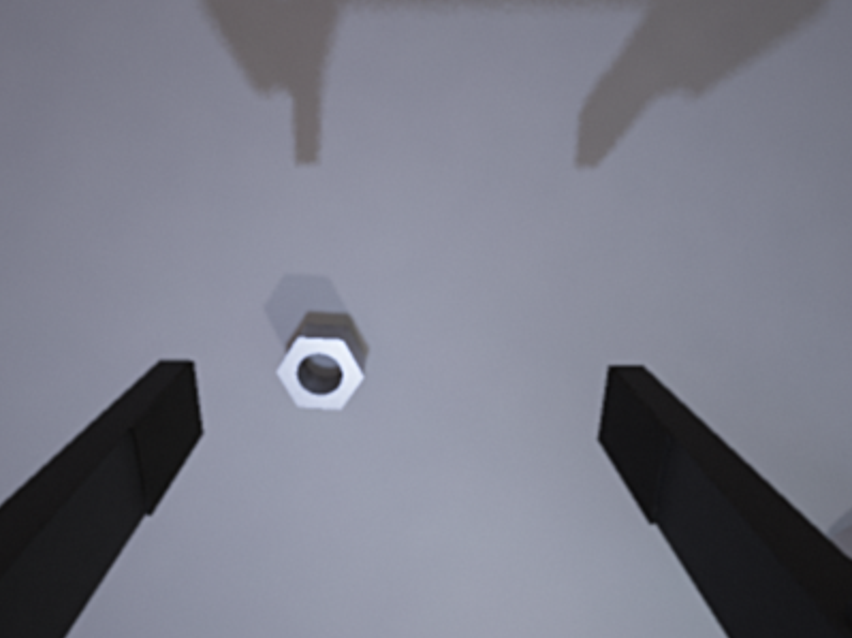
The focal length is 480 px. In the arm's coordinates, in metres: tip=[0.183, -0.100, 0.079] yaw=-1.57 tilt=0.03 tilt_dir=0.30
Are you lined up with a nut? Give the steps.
Nut: pixel (319, 385)
Spot straight below the gripper: (403, 264)
Error right in the image ~ -0.044 m
Error up in the image ~ -0.065 m
Image right, in the arm's axes = (cos(yaw), sin(yaw)) = (cos(-1.57), sin(-1.57)) = (0.001, -1.000)
Image up, in the arm's axes = (-sin(yaw), cos(yaw)) = (1.000, 0.001)
Move = error right * image right + error up * image up = -0.044 * (0.001, -1.000) + (-0.065) * (1.000, 0.001) = (-0.065, 0.044) m
New position = tip + move = (0.183, -0.100) + (-0.065, 0.044) = (0.118, -0.056) m
Distance to move = sqrt((-0.065)**2 + 0.044**2) = 0.078 m
Lined up (within 0.02 m)? 0.078 >= 0.02, so no
